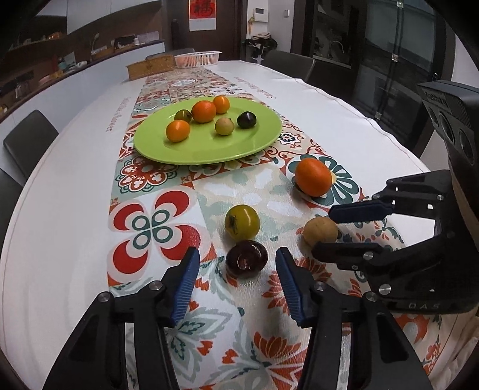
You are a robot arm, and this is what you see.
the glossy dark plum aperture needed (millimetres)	29
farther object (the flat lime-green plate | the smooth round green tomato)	flat lime-green plate
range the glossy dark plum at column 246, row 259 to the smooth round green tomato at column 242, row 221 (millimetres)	29
